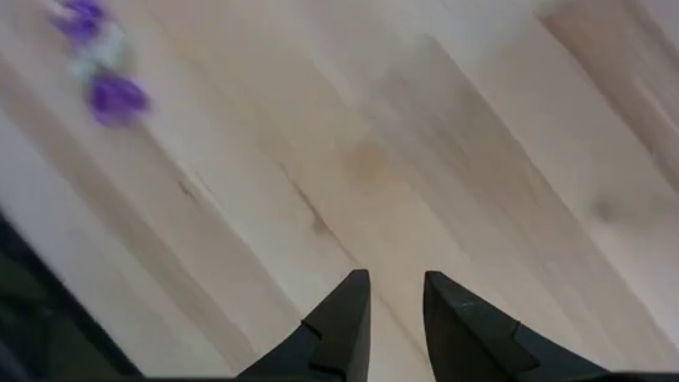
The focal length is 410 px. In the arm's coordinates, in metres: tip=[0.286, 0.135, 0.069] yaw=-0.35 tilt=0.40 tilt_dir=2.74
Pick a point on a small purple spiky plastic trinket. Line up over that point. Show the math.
Small purple spiky plastic trinket: pixel (118, 100)
Going straight down, the gripper lands at: (459, 214)
Offset right in the image: about -0.169 m
Offset up in the image: about 0.044 m
Image right, in the arm's axes = (cos(yaw), sin(yaw)) = (cos(-0.35), sin(-0.35)) = (0.939, -0.343)
Image up, in the arm's axes = (-sin(yaw), cos(yaw)) = (0.343, 0.939)
Move = offset right * image right + offset up * image up = -0.169 * (0.939, -0.343) + 0.044 * (0.343, 0.939) = (-0.144, 0.099) m
Goal = tip + move = (0.286, 0.135) + (-0.144, 0.099) = (0.142, 0.234) m
Distance to move = sqrt((-0.144)^2 + 0.099^2) = 0.175 m
Lined up already (within 0.02 m)? 0.175 >= 0.02, so no
